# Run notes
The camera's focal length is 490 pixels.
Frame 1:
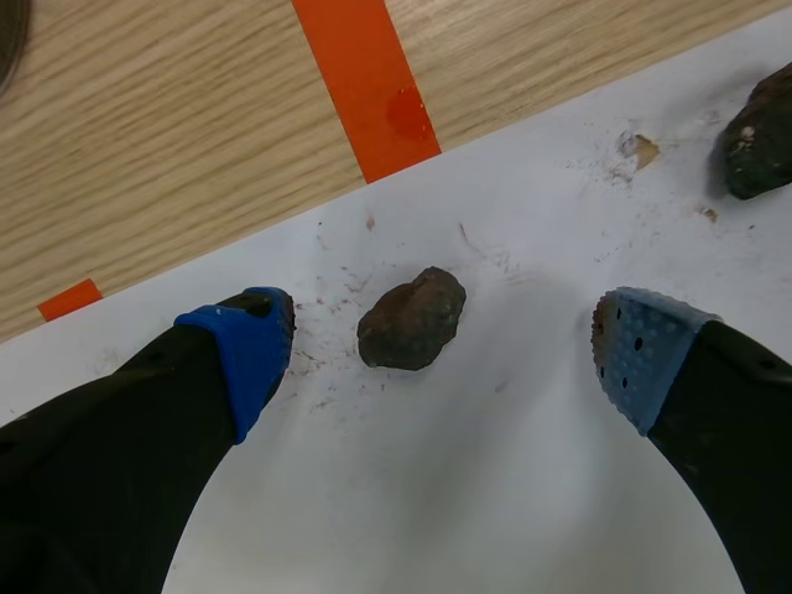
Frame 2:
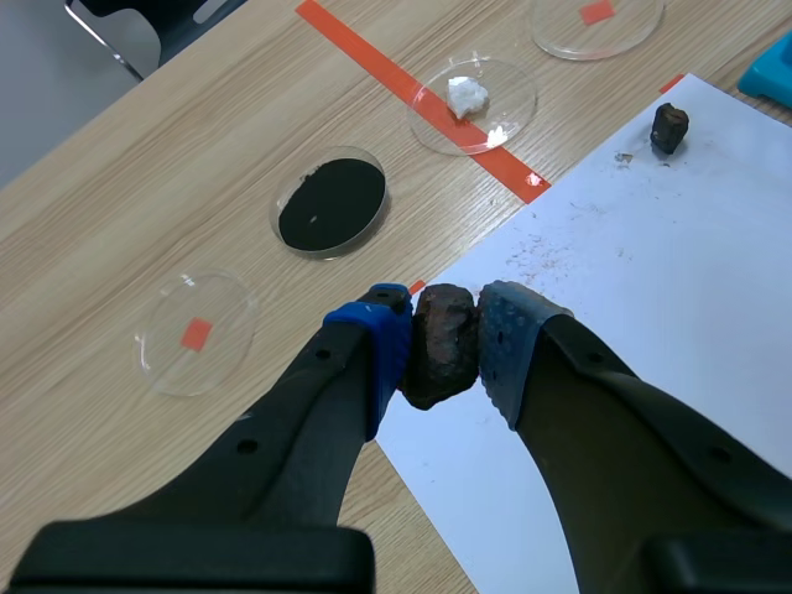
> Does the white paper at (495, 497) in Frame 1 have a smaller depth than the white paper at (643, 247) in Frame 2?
Yes
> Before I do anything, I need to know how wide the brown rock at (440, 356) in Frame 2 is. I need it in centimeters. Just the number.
2.0
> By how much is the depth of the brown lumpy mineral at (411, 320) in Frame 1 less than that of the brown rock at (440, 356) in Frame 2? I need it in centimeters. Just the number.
3.2
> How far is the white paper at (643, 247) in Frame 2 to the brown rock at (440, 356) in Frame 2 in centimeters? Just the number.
19.0
